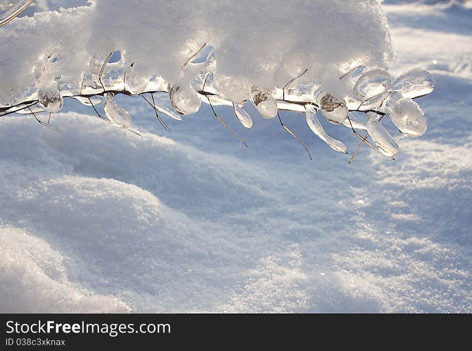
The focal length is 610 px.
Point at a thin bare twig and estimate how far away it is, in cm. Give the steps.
Location: (225, 124)
Edge pixels: (206, 96), (246, 147)
Apparent size = sqrt((246 - 206)^2 + (147 - 96)^2) = 65 px
Real size ≈ 3.3 cm
Distance = focal length * real size / apparent size = 610 * 3.3 / 65 = 31.0 cm
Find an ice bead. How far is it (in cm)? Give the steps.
Location: (321, 131)
Edge pixels: (305, 107), (345, 152)
Apparent size = sqrt((345 - 305)^2 + (152 - 107)^2) = 60 px
Real size ≈ 2.9 cm
Distance = focal length * real size / apparent size = 610 * 2.9 / 60 = 29.5 cm
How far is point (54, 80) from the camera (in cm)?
32.0
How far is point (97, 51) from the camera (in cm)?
30.8
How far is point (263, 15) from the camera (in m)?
0.295
